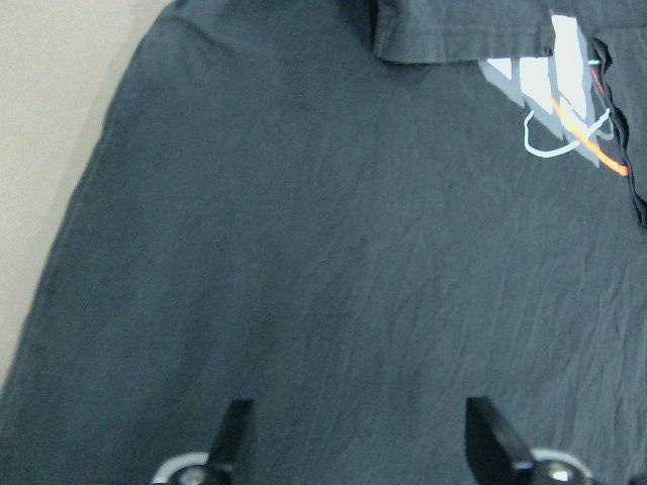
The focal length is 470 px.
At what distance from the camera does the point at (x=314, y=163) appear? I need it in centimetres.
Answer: 26.2 cm
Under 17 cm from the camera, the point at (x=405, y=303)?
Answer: nope
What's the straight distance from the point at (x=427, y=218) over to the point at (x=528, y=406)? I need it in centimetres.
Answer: 14.0 cm
